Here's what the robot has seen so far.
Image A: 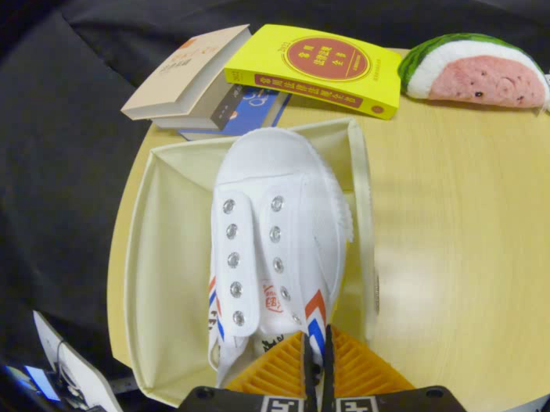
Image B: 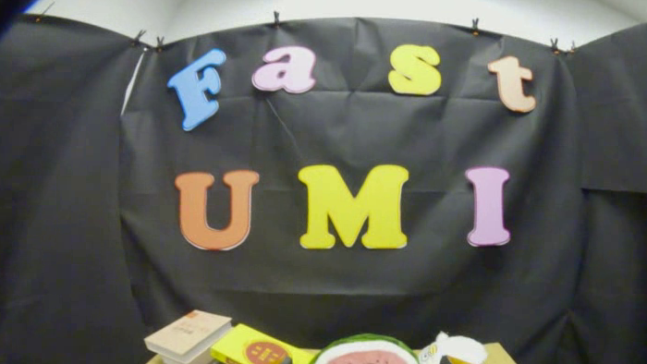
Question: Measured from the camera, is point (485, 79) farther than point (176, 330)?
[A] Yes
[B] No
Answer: A

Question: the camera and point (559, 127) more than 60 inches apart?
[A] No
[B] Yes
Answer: A

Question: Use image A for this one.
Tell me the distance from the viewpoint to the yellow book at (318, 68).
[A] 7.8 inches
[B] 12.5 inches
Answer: B

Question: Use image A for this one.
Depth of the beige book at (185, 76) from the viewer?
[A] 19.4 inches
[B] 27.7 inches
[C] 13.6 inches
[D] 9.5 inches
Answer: C

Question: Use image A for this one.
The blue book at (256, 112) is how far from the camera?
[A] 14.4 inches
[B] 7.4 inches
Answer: A

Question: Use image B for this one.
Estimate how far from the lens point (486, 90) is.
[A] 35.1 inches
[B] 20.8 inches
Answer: A

